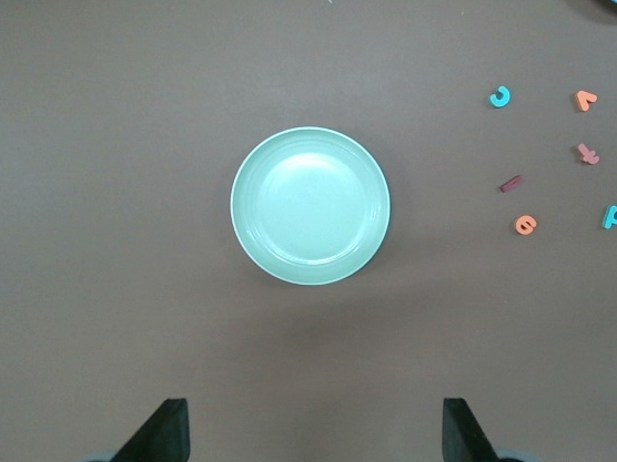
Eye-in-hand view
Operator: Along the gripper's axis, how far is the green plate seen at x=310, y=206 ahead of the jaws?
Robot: 39.6 cm
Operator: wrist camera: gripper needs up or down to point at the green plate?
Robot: Up
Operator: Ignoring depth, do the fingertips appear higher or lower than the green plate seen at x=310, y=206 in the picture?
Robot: Lower
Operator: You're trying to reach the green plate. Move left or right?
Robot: Left
